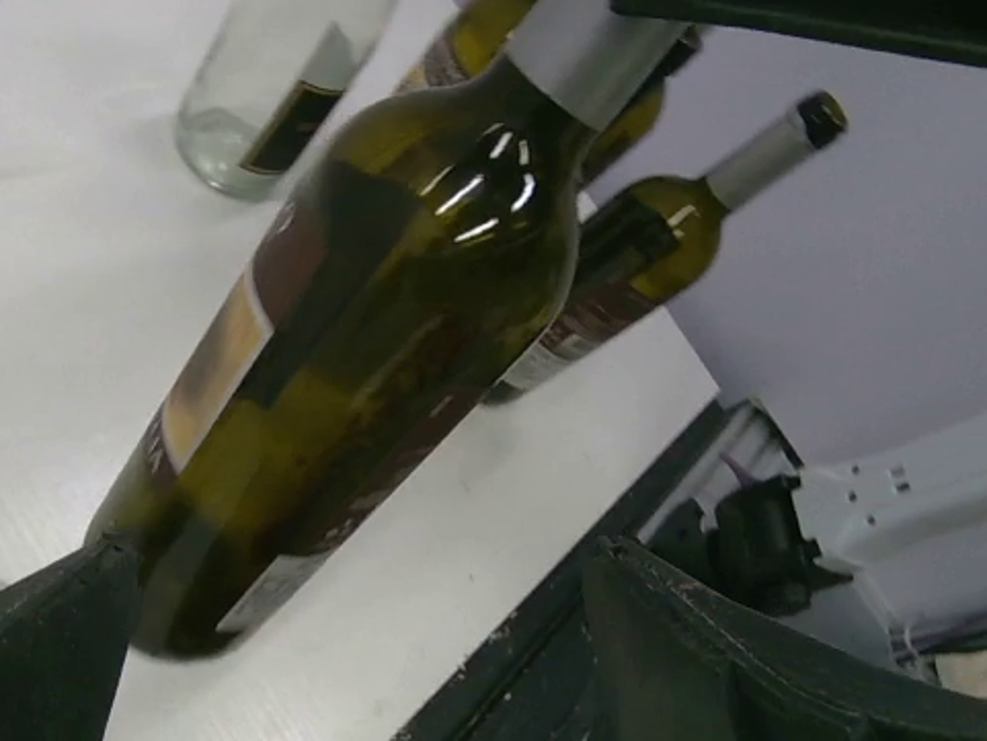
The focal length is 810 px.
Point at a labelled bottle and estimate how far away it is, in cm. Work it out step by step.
Position in the image: (302, 29)
Endpoints: (229, 16), (344, 92)
Apparent size = √((344 - 229)² + (92 - 16)²) = 138 px
True size ≈ 7.9 cm
Distance = focal length × true size / apparent size = 810 × 7.9 / 138 = 46.4 cm
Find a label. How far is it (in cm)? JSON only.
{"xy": [290, 573], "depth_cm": 24.7}
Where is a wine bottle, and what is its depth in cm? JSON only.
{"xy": [485, 23], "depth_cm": 44.8}
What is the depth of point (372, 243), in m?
0.179
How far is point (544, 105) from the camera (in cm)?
17.1
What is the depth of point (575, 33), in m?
0.163
